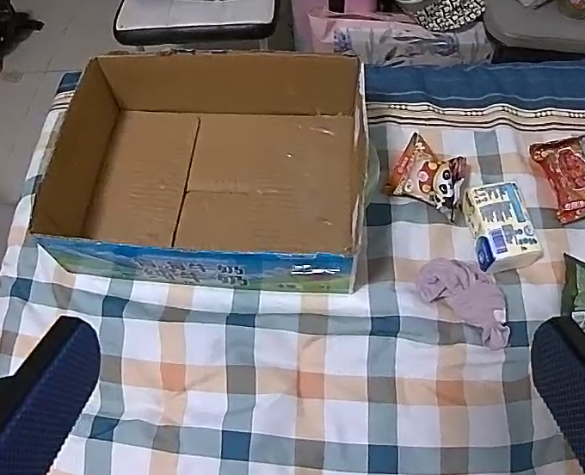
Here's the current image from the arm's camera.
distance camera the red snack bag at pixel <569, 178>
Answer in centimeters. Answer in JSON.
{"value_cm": 55.6}
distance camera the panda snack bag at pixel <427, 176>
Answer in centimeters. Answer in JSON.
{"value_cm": 55.4}
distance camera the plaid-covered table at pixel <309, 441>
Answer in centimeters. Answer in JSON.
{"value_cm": 46.9}
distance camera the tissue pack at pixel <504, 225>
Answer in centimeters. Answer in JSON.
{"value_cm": 52.2}
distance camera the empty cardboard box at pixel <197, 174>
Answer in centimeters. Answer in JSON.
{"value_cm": 60.9}
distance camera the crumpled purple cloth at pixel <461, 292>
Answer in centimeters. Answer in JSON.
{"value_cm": 50.3}
